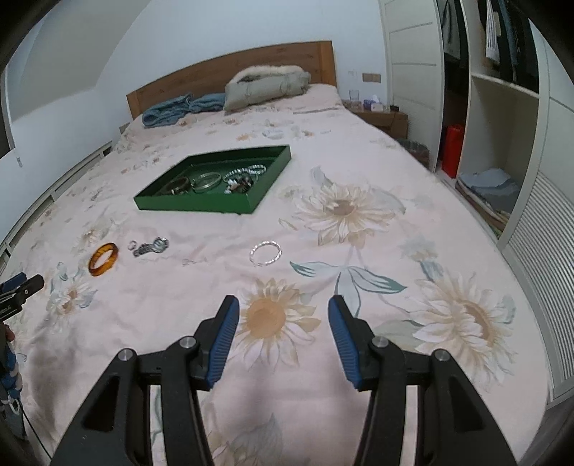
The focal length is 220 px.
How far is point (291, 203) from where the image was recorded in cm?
32.4

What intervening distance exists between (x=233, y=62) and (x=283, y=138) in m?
1.328

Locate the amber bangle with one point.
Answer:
(104, 258)

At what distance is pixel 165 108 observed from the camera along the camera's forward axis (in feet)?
4.011

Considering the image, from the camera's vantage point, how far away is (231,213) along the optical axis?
33.3cm

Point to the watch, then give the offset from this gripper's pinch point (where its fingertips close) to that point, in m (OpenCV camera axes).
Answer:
(151, 247), offset (-0.210, -0.027, 0.173)

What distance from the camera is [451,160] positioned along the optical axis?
1.001 meters

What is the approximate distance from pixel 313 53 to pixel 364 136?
4.295 feet

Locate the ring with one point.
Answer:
[133, 245]

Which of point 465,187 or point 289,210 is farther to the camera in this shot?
point 465,187

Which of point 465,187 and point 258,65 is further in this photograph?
point 258,65

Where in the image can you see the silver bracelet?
(266,253)

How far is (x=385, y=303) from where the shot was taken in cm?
18.0

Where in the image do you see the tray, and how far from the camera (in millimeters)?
(201, 204), 343 millimeters

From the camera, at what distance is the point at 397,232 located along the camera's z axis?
24.4cm

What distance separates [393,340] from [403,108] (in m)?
1.787

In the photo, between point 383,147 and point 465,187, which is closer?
point 383,147

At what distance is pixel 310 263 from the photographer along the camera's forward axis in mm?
235

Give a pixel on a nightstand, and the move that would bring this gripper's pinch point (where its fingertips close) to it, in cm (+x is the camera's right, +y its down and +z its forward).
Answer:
(384, 120), offset (69.9, -88.3, 112.8)

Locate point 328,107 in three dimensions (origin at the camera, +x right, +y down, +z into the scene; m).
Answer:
(0.225, -0.691, 0.967)

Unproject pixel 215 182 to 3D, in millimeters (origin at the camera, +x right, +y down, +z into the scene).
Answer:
(-139, -119, 420)

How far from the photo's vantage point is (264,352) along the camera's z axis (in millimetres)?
169

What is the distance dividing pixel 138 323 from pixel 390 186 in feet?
1.347
